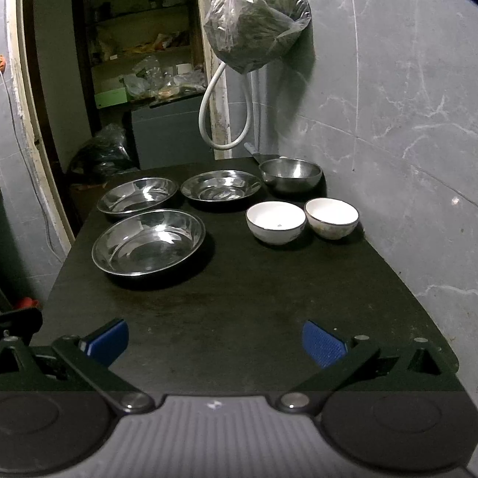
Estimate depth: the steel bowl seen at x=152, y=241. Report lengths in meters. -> 0.417
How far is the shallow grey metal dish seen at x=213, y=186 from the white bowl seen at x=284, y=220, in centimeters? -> 21.5
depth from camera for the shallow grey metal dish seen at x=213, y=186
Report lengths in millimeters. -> 565
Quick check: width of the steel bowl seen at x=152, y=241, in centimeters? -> 17.0
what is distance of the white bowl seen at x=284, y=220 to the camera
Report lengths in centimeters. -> 40.4
